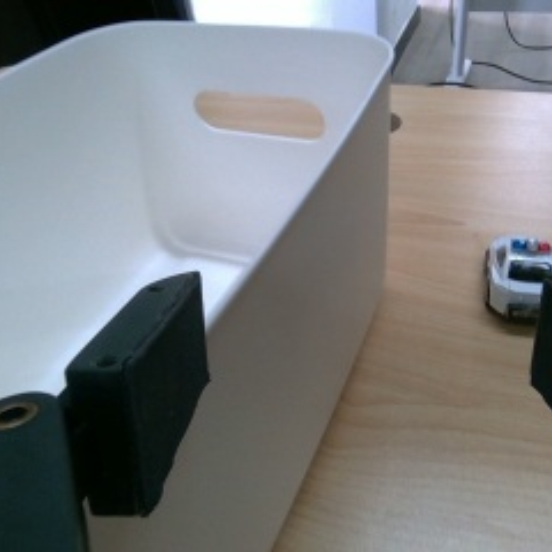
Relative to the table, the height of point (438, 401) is 0.0cm.
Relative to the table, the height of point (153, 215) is 3.3cm.
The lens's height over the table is 23.2cm.
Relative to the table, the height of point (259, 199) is 4.8cm.
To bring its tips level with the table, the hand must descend 14.8cm.
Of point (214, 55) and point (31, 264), point (31, 264) is lower.
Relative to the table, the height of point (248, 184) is 5.6cm.
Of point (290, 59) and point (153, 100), point (153, 100) is lower.
